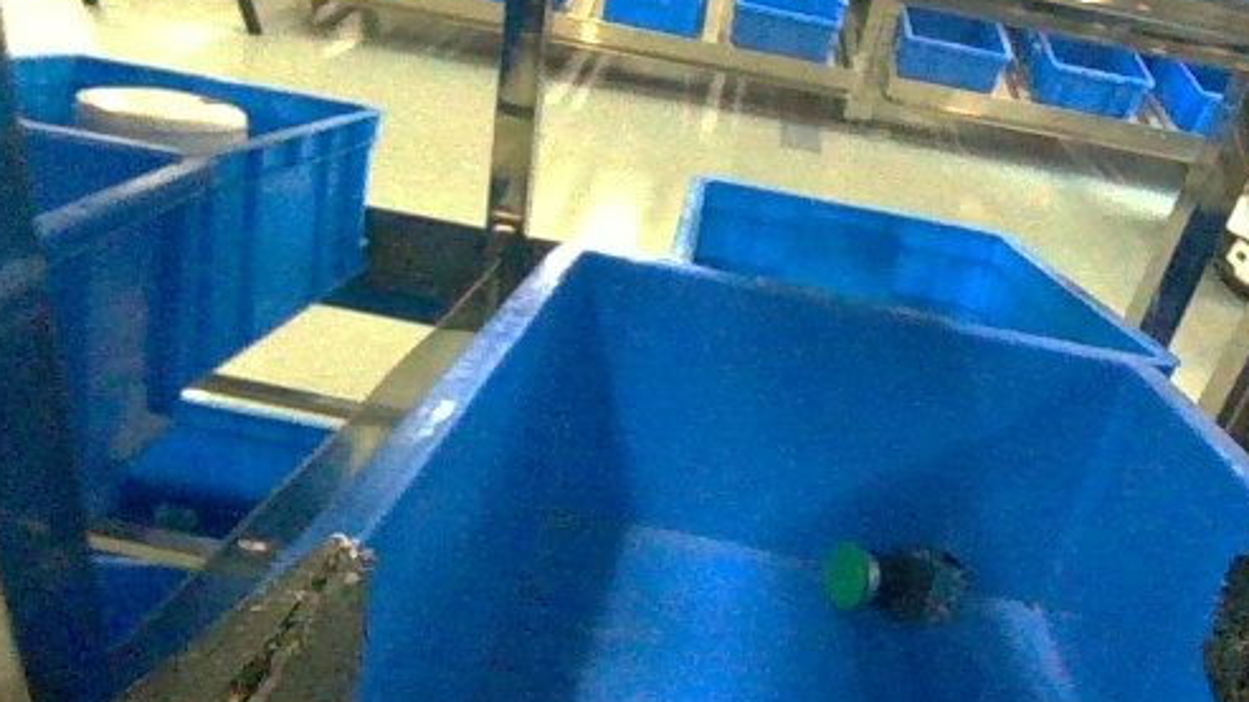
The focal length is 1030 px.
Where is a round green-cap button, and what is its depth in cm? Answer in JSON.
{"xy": [855, 568], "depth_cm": 59.0}
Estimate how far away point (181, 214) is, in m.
0.599
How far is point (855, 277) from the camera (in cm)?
103.8
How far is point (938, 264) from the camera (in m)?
1.032
